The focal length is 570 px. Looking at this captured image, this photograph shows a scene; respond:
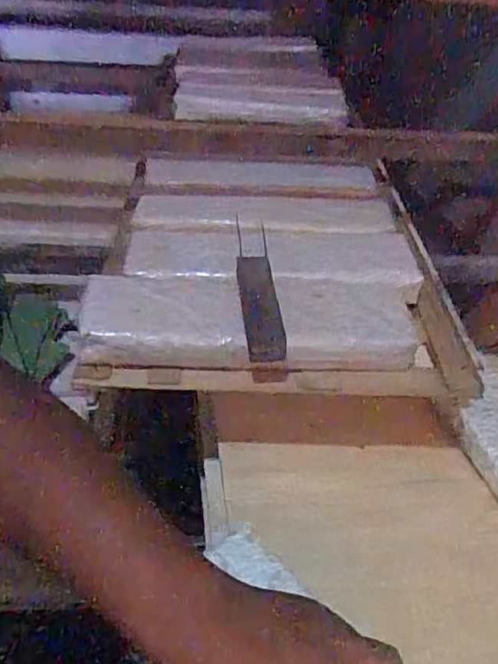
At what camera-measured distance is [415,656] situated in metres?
0.45

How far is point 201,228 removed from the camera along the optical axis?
2.123ft

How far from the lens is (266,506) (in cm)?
56.0

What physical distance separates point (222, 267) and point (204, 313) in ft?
0.25

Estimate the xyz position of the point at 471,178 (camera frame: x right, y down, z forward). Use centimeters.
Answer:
(27.1, -18.7, 69.2)

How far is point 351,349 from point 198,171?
359 millimetres

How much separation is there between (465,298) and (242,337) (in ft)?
1.36

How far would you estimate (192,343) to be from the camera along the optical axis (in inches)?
19.39

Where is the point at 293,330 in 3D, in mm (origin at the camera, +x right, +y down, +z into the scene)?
(40, -1, 516)

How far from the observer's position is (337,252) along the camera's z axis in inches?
23.61

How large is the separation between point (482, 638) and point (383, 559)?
0.10 m

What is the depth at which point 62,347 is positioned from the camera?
18.79 inches

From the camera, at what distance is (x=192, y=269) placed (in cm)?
58.1

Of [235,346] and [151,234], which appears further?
[151,234]

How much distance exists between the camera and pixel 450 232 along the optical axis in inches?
29.31

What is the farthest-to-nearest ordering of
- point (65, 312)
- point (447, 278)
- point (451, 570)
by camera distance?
point (447, 278)
point (451, 570)
point (65, 312)

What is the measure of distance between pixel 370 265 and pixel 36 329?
1.070 feet

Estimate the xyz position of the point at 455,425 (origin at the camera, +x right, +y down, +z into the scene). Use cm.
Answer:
(21.8, 9.9, 60.4)

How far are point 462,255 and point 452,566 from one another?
40.2 centimetres

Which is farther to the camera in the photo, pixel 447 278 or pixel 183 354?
pixel 447 278

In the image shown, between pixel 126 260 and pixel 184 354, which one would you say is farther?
pixel 126 260

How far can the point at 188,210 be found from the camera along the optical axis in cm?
69.3

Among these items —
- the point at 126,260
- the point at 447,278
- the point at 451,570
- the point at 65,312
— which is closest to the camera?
the point at 65,312
